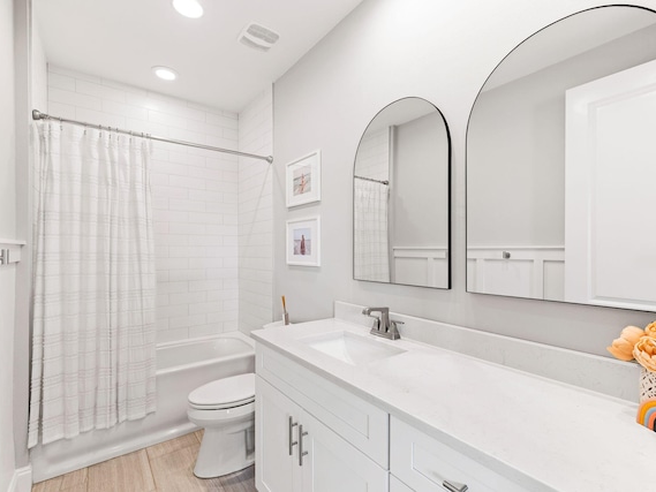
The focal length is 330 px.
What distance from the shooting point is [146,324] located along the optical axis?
7.53ft

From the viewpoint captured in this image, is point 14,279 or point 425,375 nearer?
point 425,375

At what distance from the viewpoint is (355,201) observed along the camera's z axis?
185cm

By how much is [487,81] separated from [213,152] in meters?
2.60

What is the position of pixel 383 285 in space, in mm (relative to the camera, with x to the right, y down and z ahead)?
(286, 201, 1692)

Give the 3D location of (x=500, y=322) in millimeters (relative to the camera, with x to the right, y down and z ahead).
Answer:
(633, 278, 1194)

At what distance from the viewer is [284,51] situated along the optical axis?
226cm

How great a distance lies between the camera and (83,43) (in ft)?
7.23

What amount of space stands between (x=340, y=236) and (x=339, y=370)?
1.00 metres

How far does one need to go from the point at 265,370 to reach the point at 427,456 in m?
0.93

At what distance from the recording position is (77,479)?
1.92m

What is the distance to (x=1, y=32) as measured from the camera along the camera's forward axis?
149 cm

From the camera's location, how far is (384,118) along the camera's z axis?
5.47 feet

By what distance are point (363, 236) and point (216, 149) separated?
1469 mm

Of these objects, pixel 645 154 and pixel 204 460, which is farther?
pixel 204 460

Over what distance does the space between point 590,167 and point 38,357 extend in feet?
9.07

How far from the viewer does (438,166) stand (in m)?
1.42

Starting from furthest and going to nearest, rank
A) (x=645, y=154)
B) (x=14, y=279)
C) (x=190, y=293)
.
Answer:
(x=190, y=293)
(x=14, y=279)
(x=645, y=154)

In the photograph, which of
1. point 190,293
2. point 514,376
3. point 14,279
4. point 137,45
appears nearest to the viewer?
point 514,376

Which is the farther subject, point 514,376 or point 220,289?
point 220,289

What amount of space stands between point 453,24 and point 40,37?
251 centimetres

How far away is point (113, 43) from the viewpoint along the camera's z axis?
7.22 ft

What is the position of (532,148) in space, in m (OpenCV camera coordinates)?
(0.69, -0.33, 1.11)
